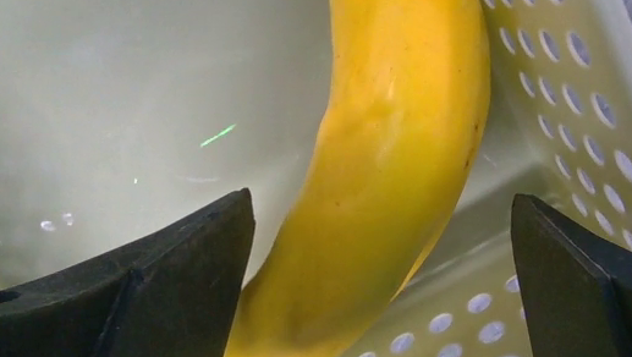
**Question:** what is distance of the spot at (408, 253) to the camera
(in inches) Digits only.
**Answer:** 5.0

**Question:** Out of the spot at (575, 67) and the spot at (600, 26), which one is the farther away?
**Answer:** spot at (575, 67)

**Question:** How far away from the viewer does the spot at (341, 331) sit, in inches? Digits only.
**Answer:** 5.2

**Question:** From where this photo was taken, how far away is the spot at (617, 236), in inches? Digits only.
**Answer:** 5.6

